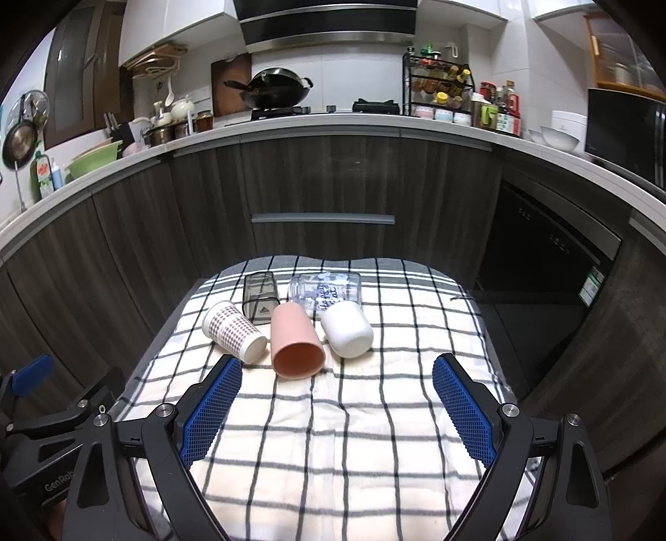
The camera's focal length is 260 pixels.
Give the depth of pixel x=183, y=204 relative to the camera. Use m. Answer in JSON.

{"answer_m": 0.993}

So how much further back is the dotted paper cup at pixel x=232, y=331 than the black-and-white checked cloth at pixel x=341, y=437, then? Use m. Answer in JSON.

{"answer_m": 0.074}

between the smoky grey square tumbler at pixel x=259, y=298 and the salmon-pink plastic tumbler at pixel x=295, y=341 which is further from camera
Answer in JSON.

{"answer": "smoky grey square tumbler"}

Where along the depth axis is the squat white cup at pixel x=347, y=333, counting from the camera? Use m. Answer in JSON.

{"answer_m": 0.351}

